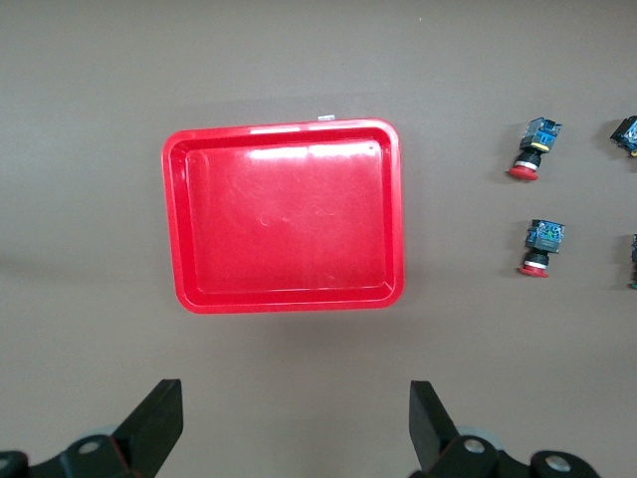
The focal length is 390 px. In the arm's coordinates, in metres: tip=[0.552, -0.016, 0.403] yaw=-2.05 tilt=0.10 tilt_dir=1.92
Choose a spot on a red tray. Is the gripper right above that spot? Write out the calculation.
Red tray: pixel (286, 211)
Going straight down, the gripper lands at: (334, 240)
Error right in the image ≈ -0.070 m
Error up in the image ≈ 0.044 m
Image right, in the arm's axes = (cos(yaw), sin(yaw)) = (cos(-2.05), sin(-2.05)) = (-0.461, -0.887)
Image up, in the arm's axes = (-sin(yaw), cos(yaw)) = (0.887, -0.461)
Move = error right * image right + error up * image up = -0.070 * (-0.461, -0.887) + 0.044 * (0.887, -0.461) = (0.071, 0.042) m
New position = tip + move = (0.552, -0.016) + (0.071, 0.042) = (0.623, 0.026) m
Length of the move = sqrt(0.071^2 + 0.042^2) = 0.082 m
Lined up (within 0.02 m)? 0.082 >= 0.02, so no
